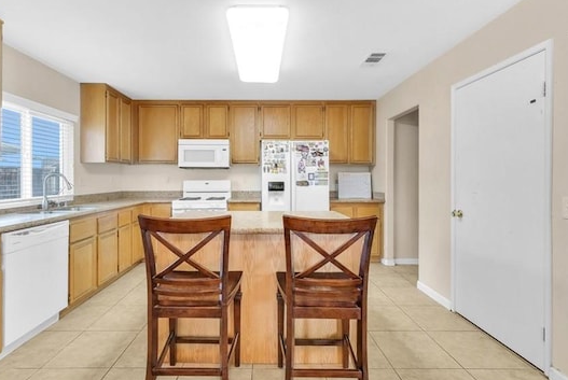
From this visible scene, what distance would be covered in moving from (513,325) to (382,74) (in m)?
2.61

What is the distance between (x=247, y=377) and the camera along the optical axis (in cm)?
195

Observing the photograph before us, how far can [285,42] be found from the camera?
2.64 m

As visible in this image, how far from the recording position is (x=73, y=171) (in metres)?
3.58

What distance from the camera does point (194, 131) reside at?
15.3 feet

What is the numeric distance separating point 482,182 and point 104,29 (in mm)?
3185

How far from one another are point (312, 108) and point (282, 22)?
2761mm

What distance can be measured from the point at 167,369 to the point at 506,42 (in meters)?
2.97

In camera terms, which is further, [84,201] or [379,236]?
[379,236]

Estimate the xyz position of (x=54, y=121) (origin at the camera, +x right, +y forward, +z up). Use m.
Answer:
(-2.58, 3.31, 0.78)

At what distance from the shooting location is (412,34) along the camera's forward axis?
2549 millimetres

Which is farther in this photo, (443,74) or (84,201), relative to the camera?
(84,201)

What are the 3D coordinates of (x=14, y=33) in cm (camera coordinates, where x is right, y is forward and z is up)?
(-218, 233, 127)

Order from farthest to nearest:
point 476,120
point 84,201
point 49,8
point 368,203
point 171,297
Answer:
point 368,203, point 84,201, point 476,120, point 49,8, point 171,297

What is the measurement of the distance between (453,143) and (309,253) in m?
1.79

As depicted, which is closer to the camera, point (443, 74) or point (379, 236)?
point (443, 74)

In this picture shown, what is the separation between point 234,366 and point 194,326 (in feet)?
1.17

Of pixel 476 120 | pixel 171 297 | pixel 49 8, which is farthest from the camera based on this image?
pixel 476 120

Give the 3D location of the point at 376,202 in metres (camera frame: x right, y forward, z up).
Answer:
(1.30, 4.54, -0.17)

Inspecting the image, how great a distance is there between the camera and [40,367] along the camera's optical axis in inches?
78.4

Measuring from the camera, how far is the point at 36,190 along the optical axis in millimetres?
3051

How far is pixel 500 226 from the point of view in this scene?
2.38 meters

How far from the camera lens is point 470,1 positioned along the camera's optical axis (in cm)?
208
